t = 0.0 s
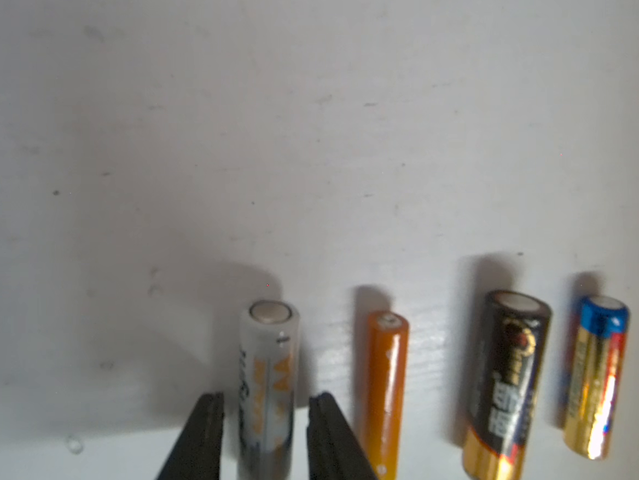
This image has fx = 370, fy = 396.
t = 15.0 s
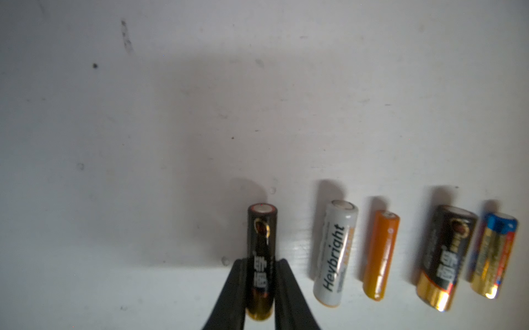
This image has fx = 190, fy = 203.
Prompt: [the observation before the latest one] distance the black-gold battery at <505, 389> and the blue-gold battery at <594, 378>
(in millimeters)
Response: around 30mm

